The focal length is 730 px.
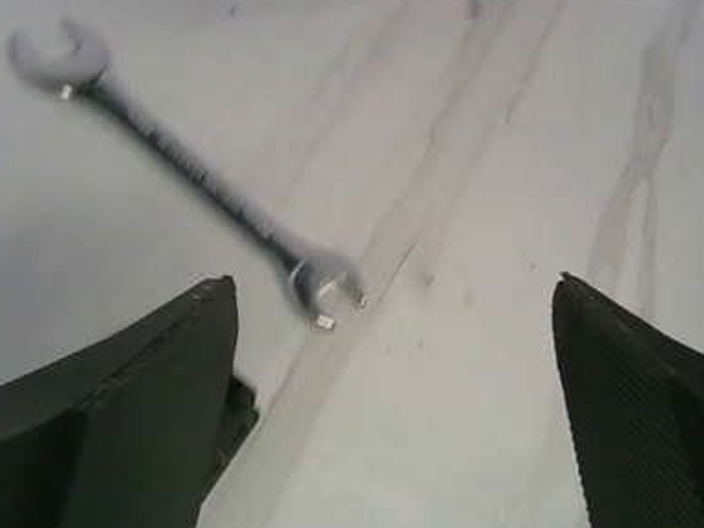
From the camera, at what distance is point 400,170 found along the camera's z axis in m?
0.352

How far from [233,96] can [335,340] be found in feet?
0.384

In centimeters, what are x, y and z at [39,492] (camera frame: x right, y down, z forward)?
(-3.1, 2.3, 7.7)

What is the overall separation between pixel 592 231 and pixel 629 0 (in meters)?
0.218

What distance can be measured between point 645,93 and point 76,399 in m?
0.472

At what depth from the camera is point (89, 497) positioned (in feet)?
0.287

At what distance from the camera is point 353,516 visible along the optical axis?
11.14 inches

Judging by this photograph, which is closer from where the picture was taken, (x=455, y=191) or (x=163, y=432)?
(x=163, y=432)

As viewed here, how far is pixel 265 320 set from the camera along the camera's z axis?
11.56 inches

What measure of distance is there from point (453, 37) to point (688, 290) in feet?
0.673

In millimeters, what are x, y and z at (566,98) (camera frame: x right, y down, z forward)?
(132, -102, 431)

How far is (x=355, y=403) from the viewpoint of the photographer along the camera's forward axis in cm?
29.9

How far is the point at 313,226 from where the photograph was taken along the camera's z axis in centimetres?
31.9

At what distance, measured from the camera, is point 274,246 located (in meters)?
0.303

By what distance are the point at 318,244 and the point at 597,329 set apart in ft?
0.668

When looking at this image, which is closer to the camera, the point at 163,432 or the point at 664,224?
the point at 163,432

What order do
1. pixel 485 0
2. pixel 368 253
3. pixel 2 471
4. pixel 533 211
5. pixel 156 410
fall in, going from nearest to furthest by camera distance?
1. pixel 2 471
2. pixel 156 410
3. pixel 368 253
4. pixel 533 211
5. pixel 485 0

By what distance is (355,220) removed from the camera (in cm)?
32.9

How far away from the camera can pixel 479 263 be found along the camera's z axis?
13.95 inches

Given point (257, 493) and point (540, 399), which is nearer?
point (257, 493)

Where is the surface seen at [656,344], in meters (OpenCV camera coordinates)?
(0.046, 0.012, 0.107)

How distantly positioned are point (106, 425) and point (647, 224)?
0.398 m

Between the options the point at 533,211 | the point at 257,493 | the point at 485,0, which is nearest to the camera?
the point at 257,493
